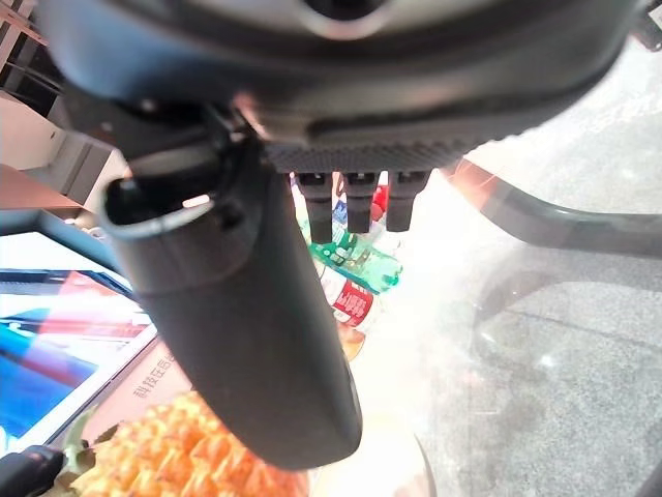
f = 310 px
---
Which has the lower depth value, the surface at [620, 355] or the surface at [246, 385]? The surface at [246, 385].
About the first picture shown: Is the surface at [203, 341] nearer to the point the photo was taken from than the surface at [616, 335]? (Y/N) Y.
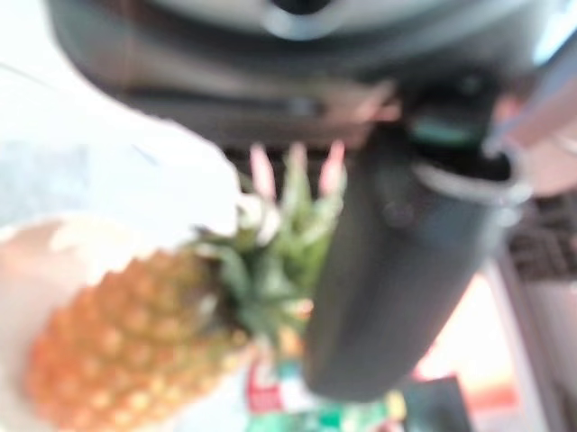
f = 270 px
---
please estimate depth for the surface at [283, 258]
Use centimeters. 9.5 cm.
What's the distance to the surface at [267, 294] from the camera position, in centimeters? 10.6 cm.
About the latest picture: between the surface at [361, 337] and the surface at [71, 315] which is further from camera The surface at [71, 315].
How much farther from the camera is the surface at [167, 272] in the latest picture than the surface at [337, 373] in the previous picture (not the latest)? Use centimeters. 4.1 cm.
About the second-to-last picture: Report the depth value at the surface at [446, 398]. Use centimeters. 29.5 cm.
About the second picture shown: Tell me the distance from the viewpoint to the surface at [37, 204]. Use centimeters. 19.2 cm.
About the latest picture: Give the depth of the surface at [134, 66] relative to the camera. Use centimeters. 4.2 cm.
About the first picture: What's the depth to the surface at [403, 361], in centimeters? 38.3 cm.
